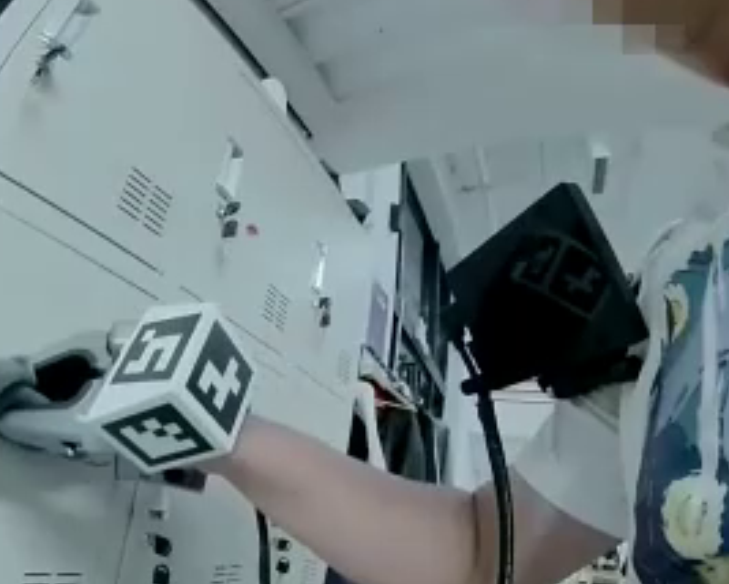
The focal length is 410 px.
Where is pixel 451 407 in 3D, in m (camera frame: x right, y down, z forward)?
(1.352, 1.660, 6.221)

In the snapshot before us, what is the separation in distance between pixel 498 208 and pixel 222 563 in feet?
20.069

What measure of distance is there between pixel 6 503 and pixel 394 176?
10.760ft

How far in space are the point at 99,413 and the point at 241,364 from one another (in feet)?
0.309

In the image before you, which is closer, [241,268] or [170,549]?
[170,549]

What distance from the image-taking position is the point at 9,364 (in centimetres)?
21.9

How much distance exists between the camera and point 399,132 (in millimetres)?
1983

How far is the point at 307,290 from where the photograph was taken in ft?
2.596

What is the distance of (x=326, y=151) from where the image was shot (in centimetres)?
205.8

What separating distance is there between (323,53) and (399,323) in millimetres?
2656

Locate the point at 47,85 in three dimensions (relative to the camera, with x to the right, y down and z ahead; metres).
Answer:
(-0.292, -0.237, 0.345)

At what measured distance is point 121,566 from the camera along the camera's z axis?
1.037 feet

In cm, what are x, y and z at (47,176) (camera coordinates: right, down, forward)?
(-28.6, -13.4, 33.2)

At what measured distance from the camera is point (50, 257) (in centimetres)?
32.0

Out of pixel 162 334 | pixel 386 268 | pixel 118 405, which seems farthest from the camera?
pixel 386 268

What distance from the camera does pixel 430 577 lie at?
0.921 feet

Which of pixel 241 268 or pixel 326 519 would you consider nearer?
pixel 326 519

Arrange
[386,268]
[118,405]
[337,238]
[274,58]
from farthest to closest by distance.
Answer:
[386,268]
[274,58]
[337,238]
[118,405]

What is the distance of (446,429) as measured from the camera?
6.989ft

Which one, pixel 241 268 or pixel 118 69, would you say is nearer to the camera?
pixel 118 69

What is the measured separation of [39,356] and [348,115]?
1987 mm

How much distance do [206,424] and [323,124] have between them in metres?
2.043

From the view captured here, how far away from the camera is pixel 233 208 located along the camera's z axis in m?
0.581
